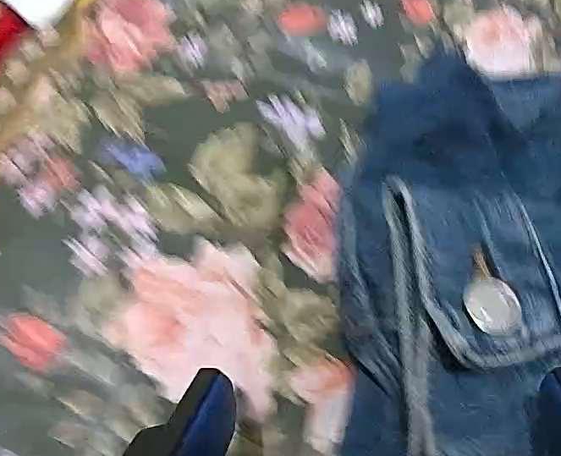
Quick one: depth of the surface at column 338, row 369?
Answer:
About 0.173 m.
Straight-line distance, the surface at column 338, row 369 to the surface at column 133, row 399?
Answer:
About 0.070 m.
How far into the scene is the surface at column 261, row 40, counting from the camera?
Answer:
About 0.245 m.
Give me the difference in range between the surface at column 253, row 34 and the surface at column 133, row 399, the first being farther.
Answer:
About 0.097 m.
What's the camera's distance to the surface at column 47, row 365?
Answer:
About 0.150 m.
